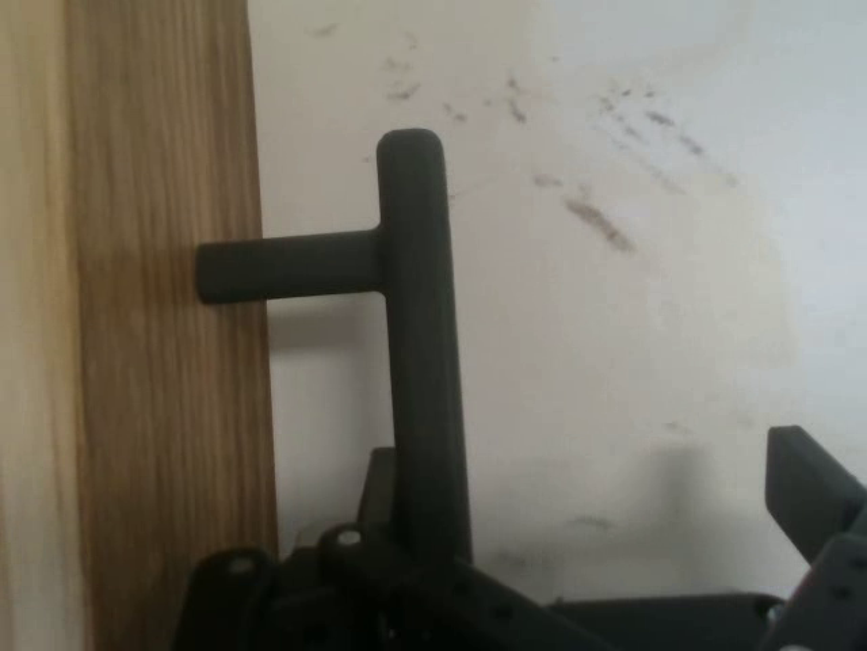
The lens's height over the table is 0.24m.
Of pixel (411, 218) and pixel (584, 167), pixel (584, 167) is lower.
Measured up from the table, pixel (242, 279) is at 0.07m.
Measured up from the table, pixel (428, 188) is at 0.07m.
